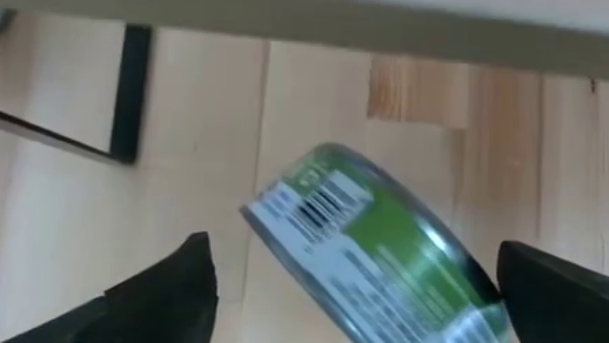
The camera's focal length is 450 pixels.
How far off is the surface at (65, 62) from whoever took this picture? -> About 19.0 cm.
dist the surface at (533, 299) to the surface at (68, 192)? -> About 17.0 cm.
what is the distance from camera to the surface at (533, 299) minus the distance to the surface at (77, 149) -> About -9.4 cm.
